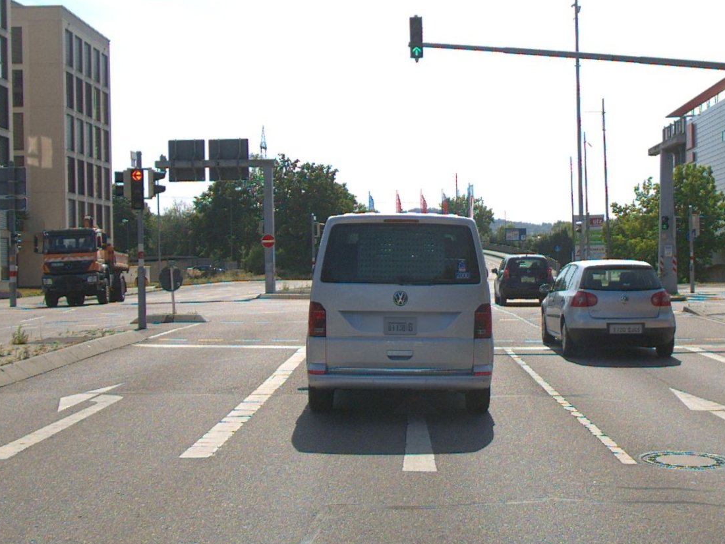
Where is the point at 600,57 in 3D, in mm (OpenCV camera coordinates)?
(5084, -4351, 22335)

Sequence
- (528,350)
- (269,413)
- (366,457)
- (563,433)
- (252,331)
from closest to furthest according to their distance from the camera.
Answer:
1. (366,457)
2. (563,433)
3. (269,413)
4. (528,350)
5. (252,331)

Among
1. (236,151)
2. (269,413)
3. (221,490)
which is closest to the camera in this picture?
(221,490)

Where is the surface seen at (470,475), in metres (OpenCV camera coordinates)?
(0.78, 1.39, 7.64)

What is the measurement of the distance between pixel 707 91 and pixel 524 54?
13.2 feet

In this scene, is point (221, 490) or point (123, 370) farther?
point (123, 370)

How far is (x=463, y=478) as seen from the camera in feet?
24.8

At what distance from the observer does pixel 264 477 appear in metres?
7.59

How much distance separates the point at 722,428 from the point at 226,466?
4.54 metres

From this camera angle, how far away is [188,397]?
11.9 meters

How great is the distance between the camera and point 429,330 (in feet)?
32.2

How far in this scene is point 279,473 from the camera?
7.59 meters

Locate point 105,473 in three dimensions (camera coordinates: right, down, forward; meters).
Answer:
(-1.81, 1.36, 7.70)

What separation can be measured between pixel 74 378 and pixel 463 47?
11.9 metres

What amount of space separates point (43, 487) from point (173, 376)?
659 cm

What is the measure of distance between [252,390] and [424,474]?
16.7 ft

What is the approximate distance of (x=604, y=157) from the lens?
2726 inches

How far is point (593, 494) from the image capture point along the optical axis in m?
6.90

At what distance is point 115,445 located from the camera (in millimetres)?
8834

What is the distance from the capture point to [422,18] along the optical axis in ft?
72.6

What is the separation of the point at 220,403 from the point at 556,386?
13.4 ft

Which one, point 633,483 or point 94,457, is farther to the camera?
point 94,457

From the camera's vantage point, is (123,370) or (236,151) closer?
(123,370)
